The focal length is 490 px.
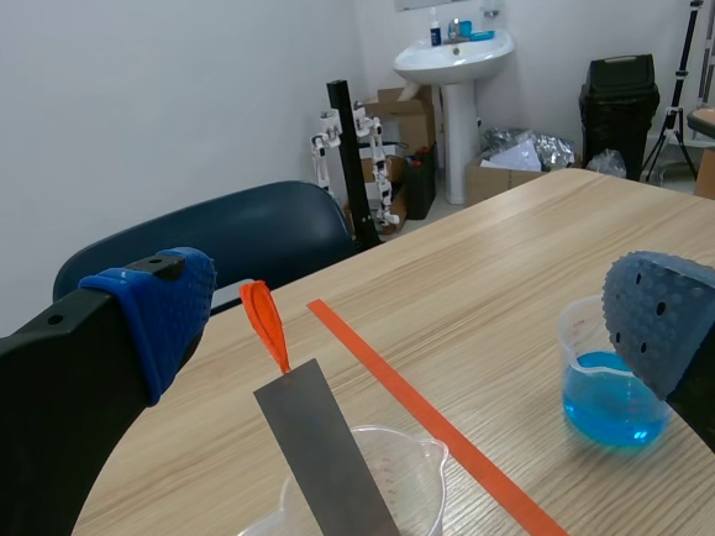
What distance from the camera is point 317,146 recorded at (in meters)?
1.923

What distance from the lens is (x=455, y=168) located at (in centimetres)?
256.1

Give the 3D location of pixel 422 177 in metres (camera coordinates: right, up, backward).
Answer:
(0.330, 0.458, -2.457)

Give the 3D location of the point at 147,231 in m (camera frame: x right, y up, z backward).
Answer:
(-0.308, 0.054, -0.717)

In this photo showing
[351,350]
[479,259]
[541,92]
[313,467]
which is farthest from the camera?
[541,92]

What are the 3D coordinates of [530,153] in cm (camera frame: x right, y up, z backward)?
(83.0, 54.9, -232.6)

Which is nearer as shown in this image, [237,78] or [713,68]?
[237,78]

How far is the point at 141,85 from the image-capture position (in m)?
1.324

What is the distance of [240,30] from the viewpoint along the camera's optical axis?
5.416ft

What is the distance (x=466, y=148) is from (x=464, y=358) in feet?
7.216

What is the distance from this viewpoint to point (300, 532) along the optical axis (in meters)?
0.265

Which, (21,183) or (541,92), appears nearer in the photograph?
(21,183)

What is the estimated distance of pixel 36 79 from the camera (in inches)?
44.77

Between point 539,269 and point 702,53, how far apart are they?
2125 mm

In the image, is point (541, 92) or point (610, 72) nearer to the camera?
point (610, 72)

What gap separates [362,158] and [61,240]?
53.63 inches

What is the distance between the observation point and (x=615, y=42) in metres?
2.197

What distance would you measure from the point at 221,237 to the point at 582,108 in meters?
2.103

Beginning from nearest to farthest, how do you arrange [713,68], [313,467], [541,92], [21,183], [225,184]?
[313,467] → [21,183] → [225,184] → [713,68] → [541,92]

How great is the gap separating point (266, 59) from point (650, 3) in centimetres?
165.8

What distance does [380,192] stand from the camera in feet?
7.303

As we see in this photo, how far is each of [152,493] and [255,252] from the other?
421 mm

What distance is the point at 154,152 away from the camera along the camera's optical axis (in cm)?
138.9
